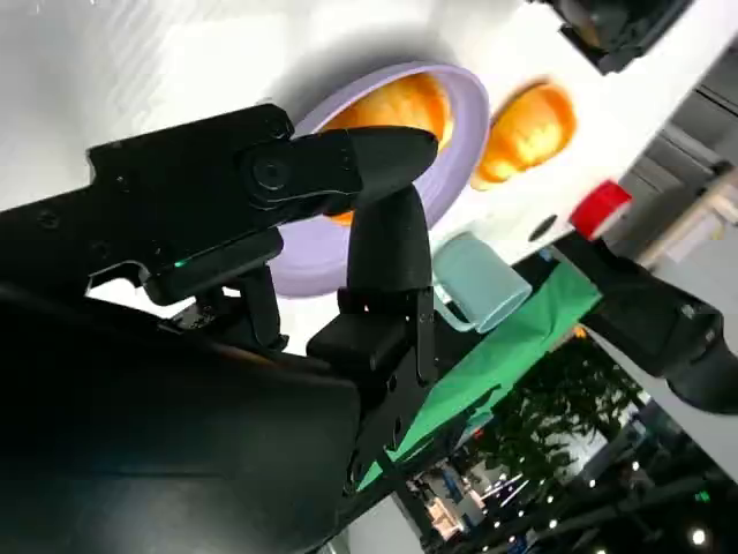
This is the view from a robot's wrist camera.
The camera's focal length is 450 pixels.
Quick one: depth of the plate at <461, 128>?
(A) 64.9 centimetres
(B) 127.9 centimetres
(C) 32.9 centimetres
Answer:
C
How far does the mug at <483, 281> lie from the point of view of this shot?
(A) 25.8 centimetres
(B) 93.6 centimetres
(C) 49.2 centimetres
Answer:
C
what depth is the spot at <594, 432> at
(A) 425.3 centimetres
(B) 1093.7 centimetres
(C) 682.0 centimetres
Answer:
A
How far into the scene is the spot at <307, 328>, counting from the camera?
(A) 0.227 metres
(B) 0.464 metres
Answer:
B
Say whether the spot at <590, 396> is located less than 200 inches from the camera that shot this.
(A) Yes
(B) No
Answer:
A
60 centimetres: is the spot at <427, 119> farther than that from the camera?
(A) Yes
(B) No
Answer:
B
